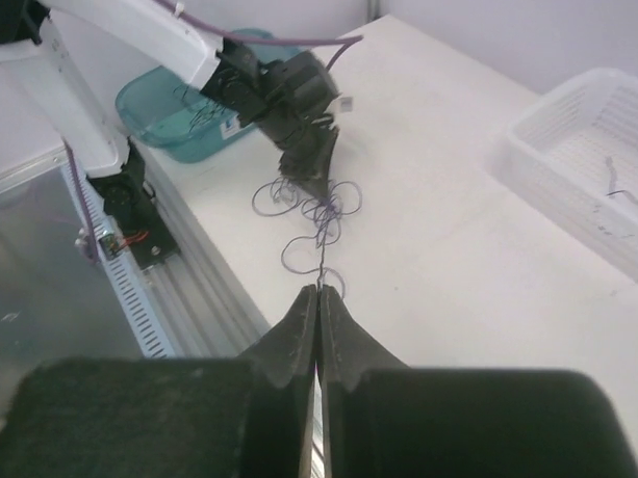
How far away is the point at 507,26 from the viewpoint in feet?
2.692

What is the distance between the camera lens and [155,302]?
62.0 centimetres

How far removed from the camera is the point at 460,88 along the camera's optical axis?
0.861m

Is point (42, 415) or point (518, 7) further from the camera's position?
point (518, 7)

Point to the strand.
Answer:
(321, 256)

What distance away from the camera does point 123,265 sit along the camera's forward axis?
2.176 ft

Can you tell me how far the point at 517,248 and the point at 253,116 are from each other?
1.461ft

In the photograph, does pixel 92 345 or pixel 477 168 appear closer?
pixel 92 345

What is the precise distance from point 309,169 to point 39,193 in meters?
0.551

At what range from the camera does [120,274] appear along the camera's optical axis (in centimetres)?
65.4

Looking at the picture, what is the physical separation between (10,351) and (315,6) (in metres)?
0.974

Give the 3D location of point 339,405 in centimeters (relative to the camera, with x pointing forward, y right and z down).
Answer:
(4.6, 0.2, 1.9)

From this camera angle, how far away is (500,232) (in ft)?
2.135

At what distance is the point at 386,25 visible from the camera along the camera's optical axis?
1.022 meters

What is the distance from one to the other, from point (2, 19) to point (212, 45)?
7.55 inches

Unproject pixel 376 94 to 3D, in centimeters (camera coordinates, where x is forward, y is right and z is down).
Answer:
(86.8, 12.3, -31.2)

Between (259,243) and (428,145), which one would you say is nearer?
(259,243)

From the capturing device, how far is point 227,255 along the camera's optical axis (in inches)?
25.94
